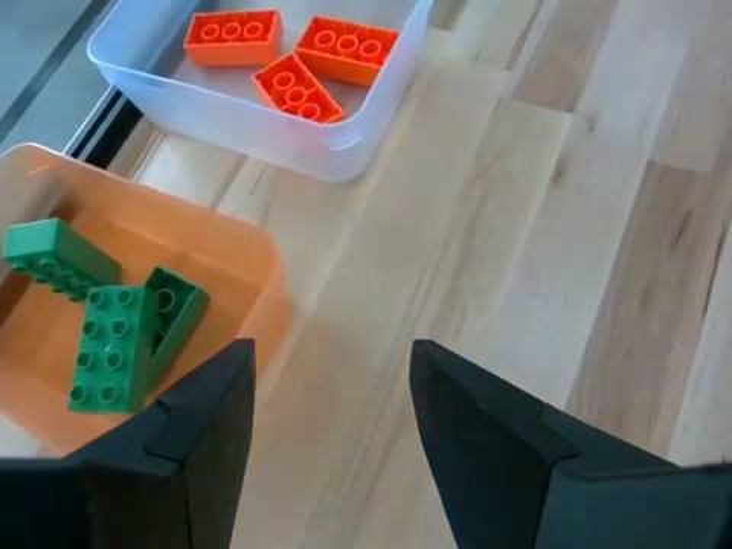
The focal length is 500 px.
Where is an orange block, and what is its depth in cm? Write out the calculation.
Pixel: (234, 38)
Opposite edges: (186, 37), (281, 37)
Apparent size = 281 − 186 = 95 px
Real size ≈ 6.8 cm
Depth = focal length × real size / apparent size = 500 × 6.8 / 95 = 35.8 cm
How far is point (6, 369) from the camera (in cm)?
29.7
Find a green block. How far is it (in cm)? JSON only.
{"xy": [46, 252], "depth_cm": 24.8}
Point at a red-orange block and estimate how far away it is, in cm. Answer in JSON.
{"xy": [295, 92], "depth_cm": 30.9}
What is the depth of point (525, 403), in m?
0.076
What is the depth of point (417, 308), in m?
0.263
